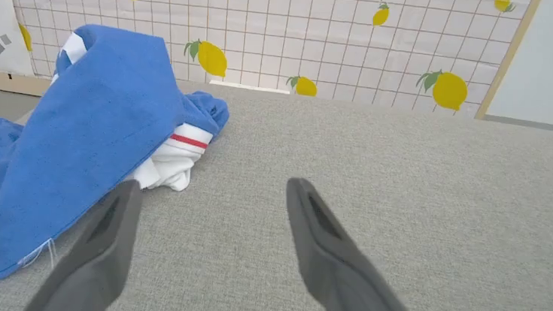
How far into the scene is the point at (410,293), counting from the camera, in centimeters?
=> The depth is 24.8 centimeters.
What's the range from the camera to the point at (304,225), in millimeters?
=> 96 millimeters from the camera.
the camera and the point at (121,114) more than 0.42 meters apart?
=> No.
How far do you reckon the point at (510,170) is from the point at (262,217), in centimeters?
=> That's roughly 25.0 centimeters.
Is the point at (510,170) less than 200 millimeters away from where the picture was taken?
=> No.
